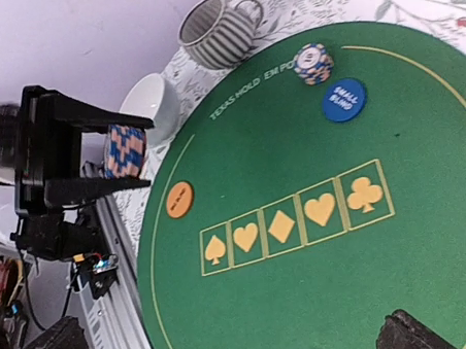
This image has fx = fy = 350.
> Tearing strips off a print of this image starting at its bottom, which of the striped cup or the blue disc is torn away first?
the blue disc
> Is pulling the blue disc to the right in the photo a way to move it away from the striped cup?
yes
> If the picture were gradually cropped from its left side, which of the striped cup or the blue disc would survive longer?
the blue disc
